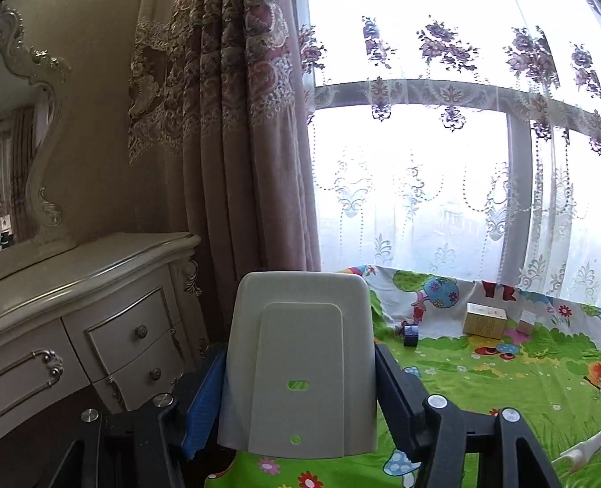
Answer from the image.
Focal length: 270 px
1. Which lies at the greater depth: the point at (239, 241) or the point at (336, 288)?
The point at (239, 241).
2. Measure the straight-line distance from the point at (520, 253) to the point at (407, 442). Report lengths in m.
0.746 meters.
3. Q: distance between the point at (86, 223) and the point at (239, 241) in m?
0.569 meters.
4. Please tell me the depth of the point at (407, 442) as seen from the camera. Report lengths in m.
0.060 meters.
